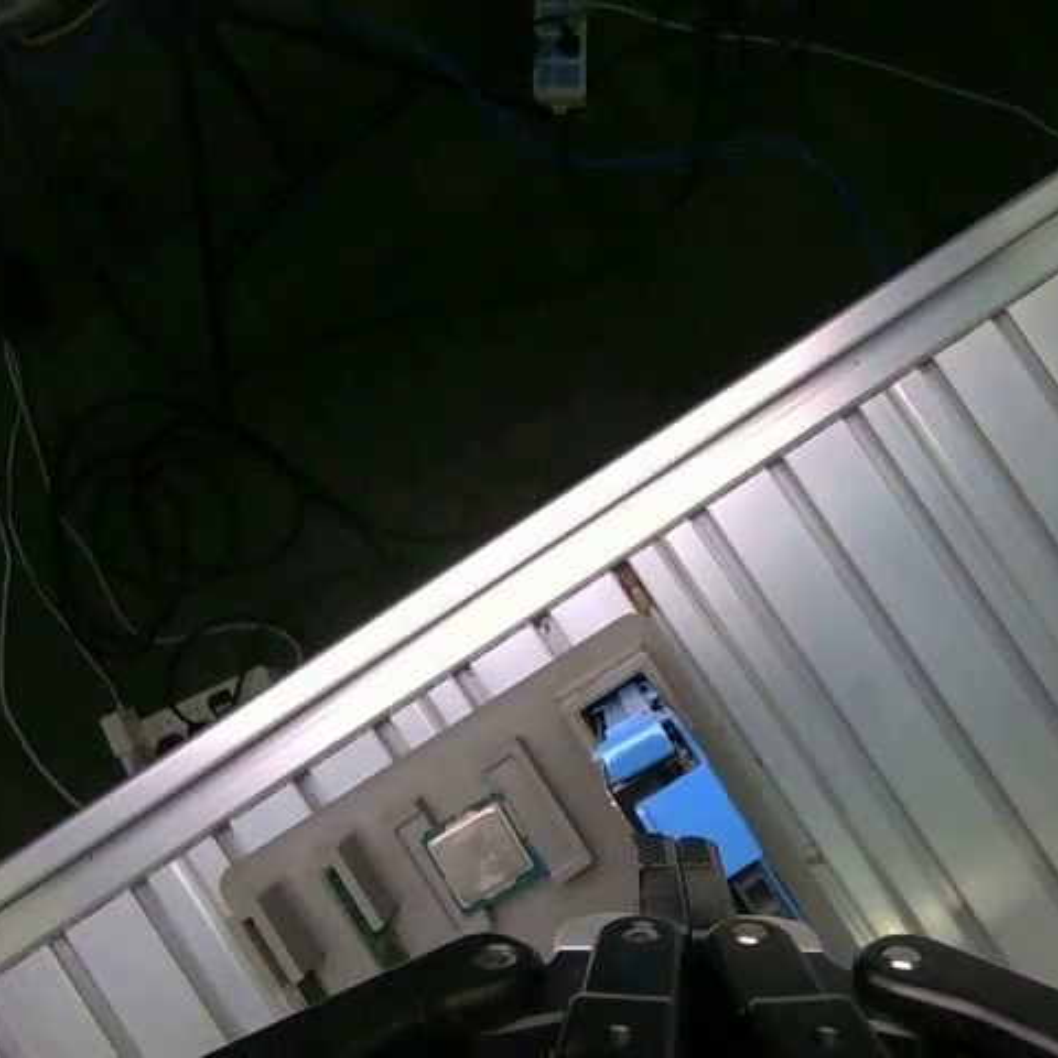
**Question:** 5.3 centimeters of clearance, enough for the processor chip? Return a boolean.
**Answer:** True

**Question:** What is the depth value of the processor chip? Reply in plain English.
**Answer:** It's 34.1 centimeters away.

